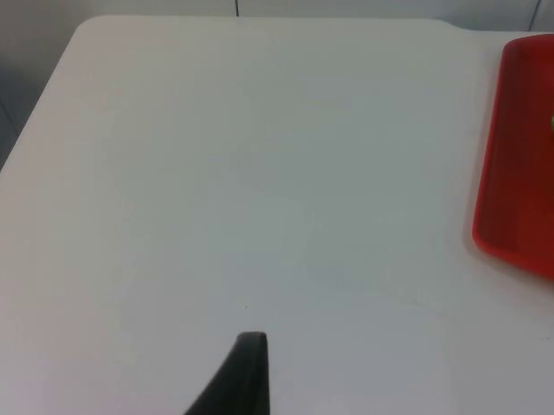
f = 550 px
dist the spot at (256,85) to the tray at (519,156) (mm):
298
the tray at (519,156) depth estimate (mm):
559
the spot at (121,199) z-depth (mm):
529
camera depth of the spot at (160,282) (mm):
464
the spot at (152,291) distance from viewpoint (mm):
458
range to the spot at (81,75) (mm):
665
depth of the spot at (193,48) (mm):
698
